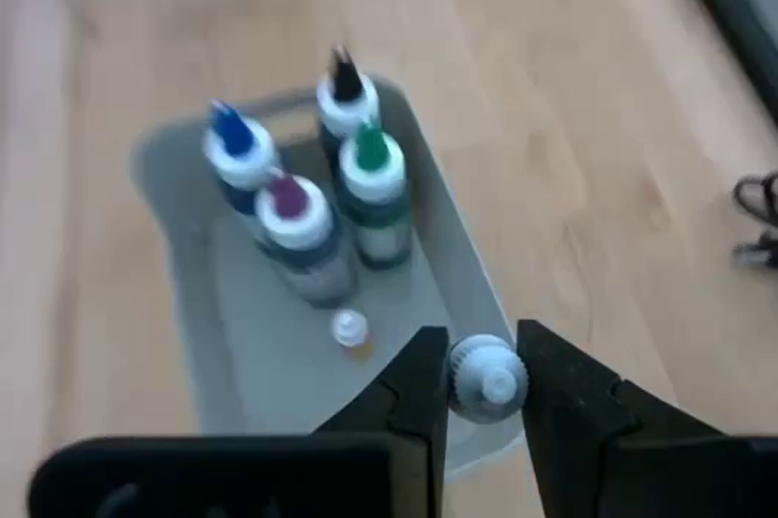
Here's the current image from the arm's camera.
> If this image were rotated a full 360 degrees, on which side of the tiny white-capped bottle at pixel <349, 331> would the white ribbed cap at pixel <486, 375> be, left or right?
right
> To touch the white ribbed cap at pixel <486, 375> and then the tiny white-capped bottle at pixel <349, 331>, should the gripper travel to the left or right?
left
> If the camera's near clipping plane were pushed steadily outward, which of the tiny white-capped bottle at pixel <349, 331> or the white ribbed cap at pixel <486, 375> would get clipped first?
the white ribbed cap
